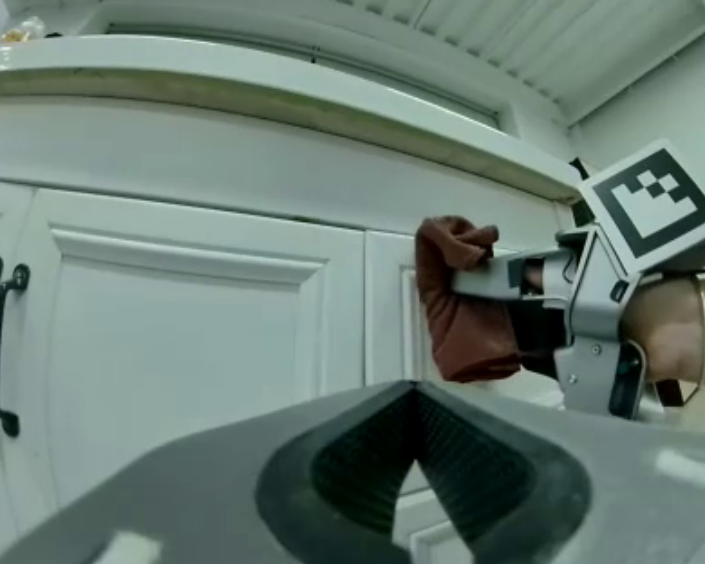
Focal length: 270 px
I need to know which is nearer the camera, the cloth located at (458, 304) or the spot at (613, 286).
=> the spot at (613, 286)
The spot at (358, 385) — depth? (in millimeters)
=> 211 mm
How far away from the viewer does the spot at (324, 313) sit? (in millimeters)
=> 214 mm
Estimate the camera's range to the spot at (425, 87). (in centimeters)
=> 185.3 cm
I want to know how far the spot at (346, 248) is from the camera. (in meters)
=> 0.227 m
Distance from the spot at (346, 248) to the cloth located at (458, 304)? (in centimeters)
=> 10.2 cm
